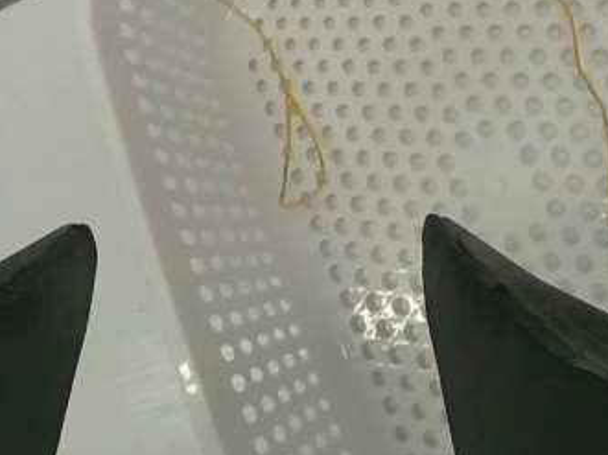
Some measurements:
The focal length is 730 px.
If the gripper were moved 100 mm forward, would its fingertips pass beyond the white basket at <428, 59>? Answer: No
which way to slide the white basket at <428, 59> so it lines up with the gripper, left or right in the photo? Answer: Left
